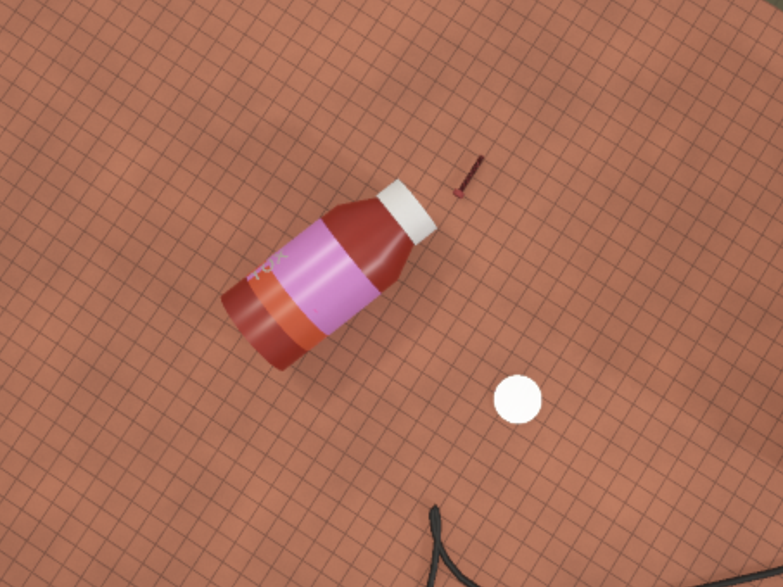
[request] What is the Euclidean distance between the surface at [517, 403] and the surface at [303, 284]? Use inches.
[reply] 4.7
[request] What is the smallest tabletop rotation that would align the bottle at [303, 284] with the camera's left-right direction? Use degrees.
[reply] 38
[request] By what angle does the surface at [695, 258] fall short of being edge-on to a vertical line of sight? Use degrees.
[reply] 90
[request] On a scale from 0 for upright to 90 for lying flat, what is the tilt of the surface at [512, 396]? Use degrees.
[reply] 90
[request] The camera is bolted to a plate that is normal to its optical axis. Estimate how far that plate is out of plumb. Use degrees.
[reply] 83
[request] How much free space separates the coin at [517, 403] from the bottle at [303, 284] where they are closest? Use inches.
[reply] 2.8
